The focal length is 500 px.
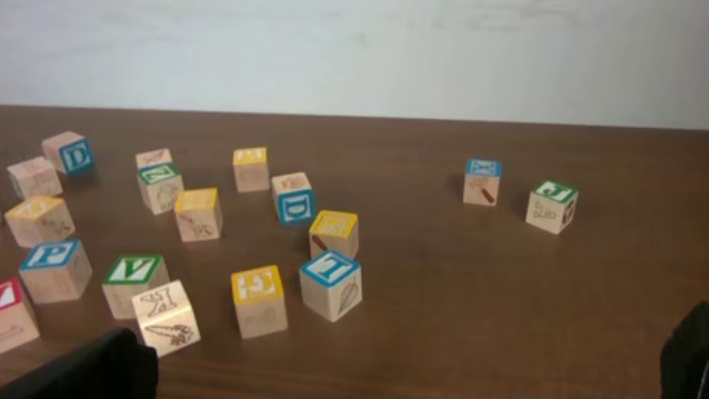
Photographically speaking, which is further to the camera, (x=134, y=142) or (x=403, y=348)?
(x=134, y=142)

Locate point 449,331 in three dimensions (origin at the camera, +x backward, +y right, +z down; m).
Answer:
(-0.324, 0.062, 0.086)

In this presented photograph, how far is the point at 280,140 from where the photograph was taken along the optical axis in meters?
0.579

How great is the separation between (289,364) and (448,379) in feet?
0.312

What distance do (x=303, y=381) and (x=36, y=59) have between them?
0.611 metres

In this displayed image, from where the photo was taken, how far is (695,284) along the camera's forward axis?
0.350 metres

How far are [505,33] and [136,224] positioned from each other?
0.436 m

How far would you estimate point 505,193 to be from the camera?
18.28 inches

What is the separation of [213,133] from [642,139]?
1.652 ft

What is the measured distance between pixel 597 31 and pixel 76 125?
63.8 centimetres

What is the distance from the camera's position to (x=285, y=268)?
38.6cm

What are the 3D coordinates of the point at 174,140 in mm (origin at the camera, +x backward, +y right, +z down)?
(-592, -209, -69)

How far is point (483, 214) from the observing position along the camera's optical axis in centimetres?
43.6

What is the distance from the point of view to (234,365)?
310 mm

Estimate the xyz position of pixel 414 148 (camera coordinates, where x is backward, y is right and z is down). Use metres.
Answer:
(-0.551, 0.067, -0.057)

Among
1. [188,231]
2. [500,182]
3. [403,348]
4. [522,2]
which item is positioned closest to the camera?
[403,348]

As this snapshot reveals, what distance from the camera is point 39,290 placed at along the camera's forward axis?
1.180 feet

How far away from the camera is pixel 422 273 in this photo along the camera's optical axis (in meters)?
0.375

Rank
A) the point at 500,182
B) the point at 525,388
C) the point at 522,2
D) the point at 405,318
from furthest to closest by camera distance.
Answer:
the point at 522,2
the point at 500,182
the point at 405,318
the point at 525,388

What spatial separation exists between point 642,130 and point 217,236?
1.634ft

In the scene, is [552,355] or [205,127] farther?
[205,127]

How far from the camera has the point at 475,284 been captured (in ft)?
1.182

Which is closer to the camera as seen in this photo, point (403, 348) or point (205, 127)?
point (403, 348)
